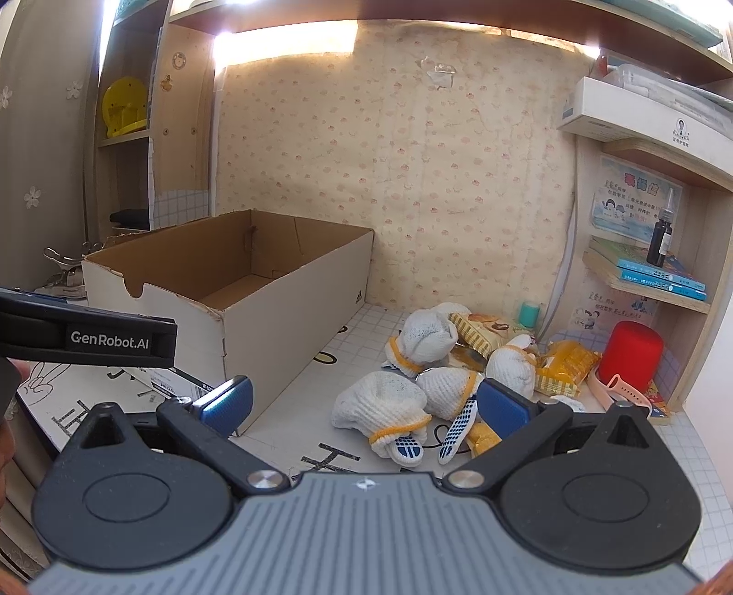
The point at (617, 220) — depth in cm?

34.7

Would you say the point at (258, 342) is behind the point at (216, 353), depth-wise, from the camera's view? Write 1 for yes and 0 for no.

1

camera distance: the point at (107, 388) less than the point at (534, 167)? Write 1 for yes and 0 for no.

1

How far from the point at (617, 220) is the point at (258, 342) in cm?

43.7

Report the depth value at the point at (463, 56). (in cm)

34.9

